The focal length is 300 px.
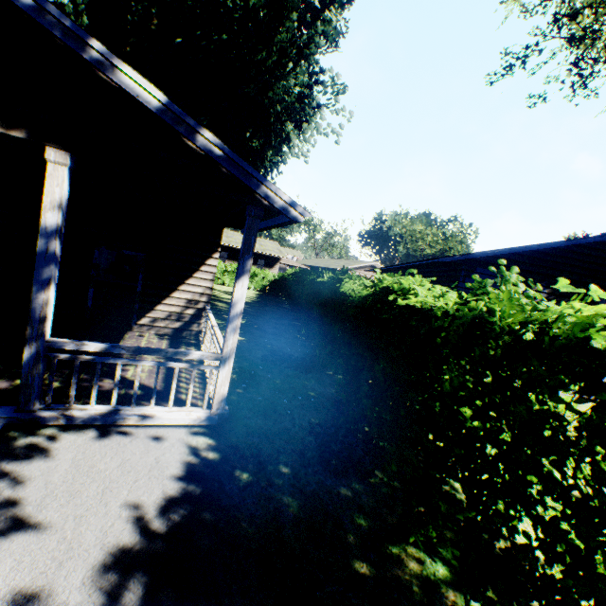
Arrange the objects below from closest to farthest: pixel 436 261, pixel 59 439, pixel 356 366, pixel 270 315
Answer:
pixel 59 439, pixel 356 366, pixel 436 261, pixel 270 315

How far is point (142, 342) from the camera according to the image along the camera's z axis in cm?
803

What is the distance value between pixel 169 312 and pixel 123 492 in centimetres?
642

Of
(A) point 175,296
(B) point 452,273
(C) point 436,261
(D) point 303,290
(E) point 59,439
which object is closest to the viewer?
(E) point 59,439

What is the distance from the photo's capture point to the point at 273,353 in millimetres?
9727

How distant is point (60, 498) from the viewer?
10.1ft

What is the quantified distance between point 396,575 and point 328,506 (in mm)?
980

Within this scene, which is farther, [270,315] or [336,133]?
[336,133]

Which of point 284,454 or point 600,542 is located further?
point 284,454

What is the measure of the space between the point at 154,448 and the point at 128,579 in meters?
1.78

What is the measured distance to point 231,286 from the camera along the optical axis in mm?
30438

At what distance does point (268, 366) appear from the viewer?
28.0 feet

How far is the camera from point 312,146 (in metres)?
23.9

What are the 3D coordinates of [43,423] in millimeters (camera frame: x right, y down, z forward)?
(-3458, 1606, 4031)

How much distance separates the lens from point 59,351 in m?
6.35

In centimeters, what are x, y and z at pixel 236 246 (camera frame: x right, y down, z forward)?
(-854, -721, 3878)

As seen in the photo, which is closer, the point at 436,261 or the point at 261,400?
the point at 261,400

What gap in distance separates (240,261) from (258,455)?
2923mm

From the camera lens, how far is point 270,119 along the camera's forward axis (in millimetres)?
15297

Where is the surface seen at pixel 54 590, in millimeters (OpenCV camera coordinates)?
(-1895, 2191, 2311)

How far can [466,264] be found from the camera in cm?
1252

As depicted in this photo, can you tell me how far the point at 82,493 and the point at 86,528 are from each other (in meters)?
0.49

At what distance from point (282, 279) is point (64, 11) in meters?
23.3
